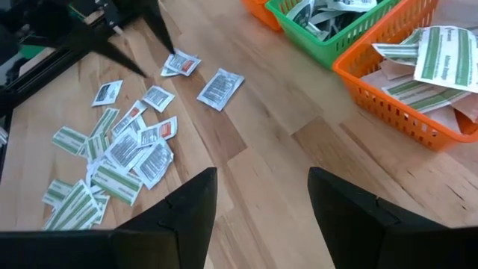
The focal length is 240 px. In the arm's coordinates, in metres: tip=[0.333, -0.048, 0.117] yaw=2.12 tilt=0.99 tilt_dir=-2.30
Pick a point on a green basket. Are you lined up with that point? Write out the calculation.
Green basket: at (326, 51)
Going straight down, the gripper lands at: (315, 227)
Error right in the picture ~ 0.043 m
Error up in the picture ~ 0.149 m
Picture right, in the arm's axes = (cos(yaw), sin(yaw)) = (cos(2.12), sin(2.12)) = (-0.522, 0.853)
Picture up, in the arm's axes = (-sin(yaw), cos(yaw)) = (-0.853, -0.522)
Move = error right * picture right + error up * picture up = 0.043 * (-0.522, 0.853) + 0.149 * (-0.853, -0.522) = (-0.150, -0.041) m
Target = tip + move = (0.333, -0.048) + (-0.150, -0.041) = (0.183, -0.089) m
Distance to move = sqrt((-0.150)**2 + (-0.041)**2) = 0.156 m
Lined up (within 0.02 m)? 0.156 >= 0.02, so no
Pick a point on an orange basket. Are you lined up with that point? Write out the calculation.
Orange basket: at (408, 17)
Going straight down, the gripper lands at: (315, 227)
Error right in the picture ~ 0.121 m
Error up in the picture ~ 0.169 m
Picture right, in the arm's axes = (cos(yaw), sin(yaw)) = (cos(2.12), sin(2.12)) = (-0.522, 0.853)
Picture up, in the arm's axes = (-sin(yaw), cos(yaw)) = (-0.853, -0.522)
Move = error right * picture right + error up * picture up = 0.121 * (-0.522, 0.853) + 0.169 * (-0.853, -0.522) = (-0.207, 0.015) m
Target = tip + move = (0.333, -0.048) + (-0.207, 0.015) = (0.126, -0.033) m
Distance to move = sqrt((-0.207)**2 + 0.015**2) = 0.208 m
Lined up (within 0.02 m)? 0.208 >= 0.02, so no
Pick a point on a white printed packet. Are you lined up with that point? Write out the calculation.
White printed packet: at (219, 89)
Going straight down, the gripper lands at: (315, 227)
Error right in the picture ~ -0.095 m
Error up in the picture ~ 0.182 m
Picture right, in the arm's axes = (cos(yaw), sin(yaw)) = (cos(2.12), sin(2.12)) = (-0.522, 0.853)
Picture up, in the arm's axes = (-sin(yaw), cos(yaw)) = (-0.853, -0.522)
Move = error right * picture right + error up * picture up = -0.095 * (-0.522, 0.853) + 0.182 * (-0.853, -0.522) = (-0.106, -0.176) m
Target = tip + move = (0.333, -0.048) + (-0.106, -0.176) = (0.227, -0.224) m
Distance to move = sqrt((-0.106)**2 + (-0.176)**2) = 0.205 m
Lined up (within 0.02 m)? 0.205 >= 0.02, so no
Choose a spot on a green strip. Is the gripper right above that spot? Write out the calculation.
Green strip: at (115, 175)
Going straight down, the gripper lands at: (315, 227)
Error right in the picture ~ -0.247 m
Error up in the picture ~ 0.082 m
Picture right, in the arm's axes = (cos(yaw), sin(yaw)) = (cos(2.12), sin(2.12)) = (-0.522, 0.853)
Picture up, in the arm's axes = (-sin(yaw), cos(yaw)) = (-0.853, -0.522)
Move = error right * picture right + error up * picture up = -0.247 * (-0.522, 0.853) + 0.082 * (-0.853, -0.522) = (0.059, -0.253) m
Target = tip + move = (0.333, -0.048) + (0.059, -0.253) = (0.392, -0.301) m
Distance to move = sqrt(0.059**2 + (-0.253)**2) = 0.260 m
Lined up (within 0.02 m)? 0.260 >= 0.02, so no
